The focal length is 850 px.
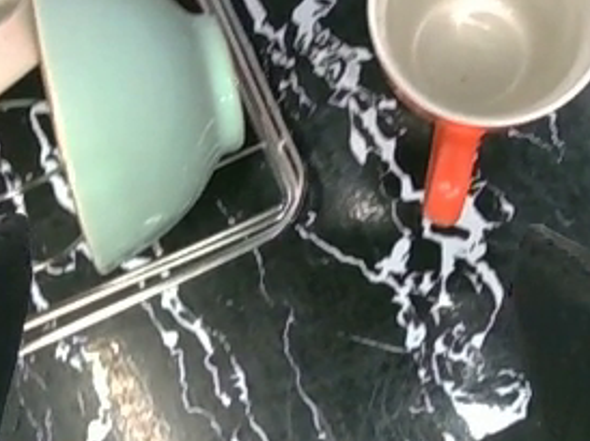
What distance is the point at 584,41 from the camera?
0.298 meters

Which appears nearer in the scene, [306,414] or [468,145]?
[468,145]

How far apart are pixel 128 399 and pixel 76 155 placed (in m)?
0.178

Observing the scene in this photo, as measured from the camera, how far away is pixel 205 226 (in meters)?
0.397

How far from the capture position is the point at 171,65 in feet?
0.929

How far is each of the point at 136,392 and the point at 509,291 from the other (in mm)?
178

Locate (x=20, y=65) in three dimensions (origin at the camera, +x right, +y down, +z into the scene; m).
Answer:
(-0.084, -0.047, 0.252)

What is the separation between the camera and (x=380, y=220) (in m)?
0.387

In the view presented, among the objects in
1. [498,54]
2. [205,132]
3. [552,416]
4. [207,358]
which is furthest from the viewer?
[207,358]

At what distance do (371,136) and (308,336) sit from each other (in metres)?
0.096

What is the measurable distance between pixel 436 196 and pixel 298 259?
0.106m

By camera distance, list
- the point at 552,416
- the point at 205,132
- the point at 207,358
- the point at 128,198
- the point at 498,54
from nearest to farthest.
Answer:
the point at 552,416 < the point at 128,198 < the point at 205,132 < the point at 498,54 < the point at 207,358

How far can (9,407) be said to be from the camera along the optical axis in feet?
1.349

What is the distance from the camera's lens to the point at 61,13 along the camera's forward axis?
26.3cm

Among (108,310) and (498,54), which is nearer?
(498,54)

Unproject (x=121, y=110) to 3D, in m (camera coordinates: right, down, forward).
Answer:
(-0.056, -0.035, 0.268)

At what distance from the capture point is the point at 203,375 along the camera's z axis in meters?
0.399

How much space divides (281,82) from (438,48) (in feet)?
0.242

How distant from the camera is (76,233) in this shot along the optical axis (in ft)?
1.331

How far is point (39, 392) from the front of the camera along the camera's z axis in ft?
1.342

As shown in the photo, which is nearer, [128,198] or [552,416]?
[552,416]

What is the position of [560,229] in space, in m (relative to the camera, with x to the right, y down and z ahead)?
(0.117, 0.003, 0.378)

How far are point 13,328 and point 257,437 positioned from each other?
0.272 m
